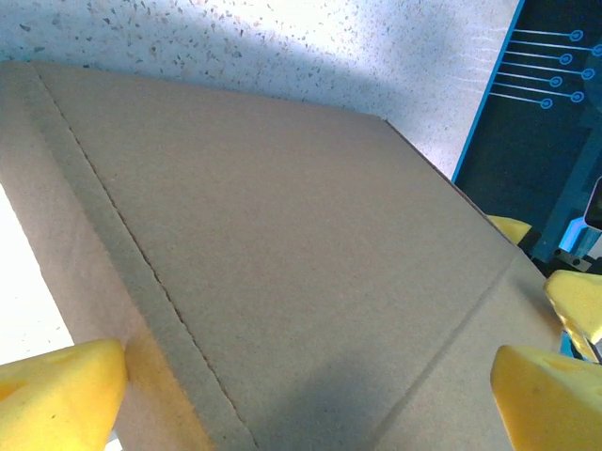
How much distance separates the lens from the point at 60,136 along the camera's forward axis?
0.110 metres

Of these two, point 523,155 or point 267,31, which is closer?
point 267,31

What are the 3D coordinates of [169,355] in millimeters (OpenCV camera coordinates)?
(-29, 29, 81)

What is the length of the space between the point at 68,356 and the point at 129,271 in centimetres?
2.2

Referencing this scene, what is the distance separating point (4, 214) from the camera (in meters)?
0.153

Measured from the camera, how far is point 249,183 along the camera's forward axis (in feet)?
0.477

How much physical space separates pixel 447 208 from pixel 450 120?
0.352 metres

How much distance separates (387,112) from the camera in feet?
1.253

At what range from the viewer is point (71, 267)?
10.9 cm

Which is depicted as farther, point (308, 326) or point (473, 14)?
point (473, 14)

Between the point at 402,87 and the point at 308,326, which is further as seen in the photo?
the point at 402,87

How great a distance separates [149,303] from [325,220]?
8.6 cm

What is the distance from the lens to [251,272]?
0.368 feet

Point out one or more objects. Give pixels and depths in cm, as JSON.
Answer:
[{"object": "cardboard", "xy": [282, 263], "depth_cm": 12.3}]

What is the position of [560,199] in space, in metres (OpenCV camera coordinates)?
(0.456, -0.045, 0.638)

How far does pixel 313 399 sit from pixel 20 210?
12.3 centimetres

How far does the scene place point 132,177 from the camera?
0.373 ft

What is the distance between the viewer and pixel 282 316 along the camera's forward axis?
106 mm
